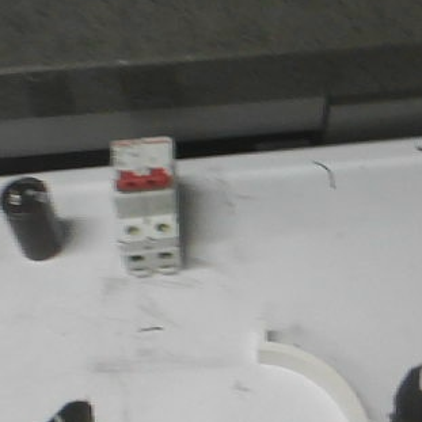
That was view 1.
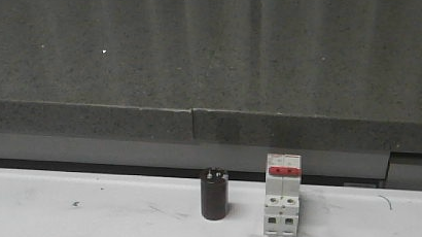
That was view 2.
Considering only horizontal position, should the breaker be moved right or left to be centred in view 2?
Left.
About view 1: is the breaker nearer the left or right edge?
Left.
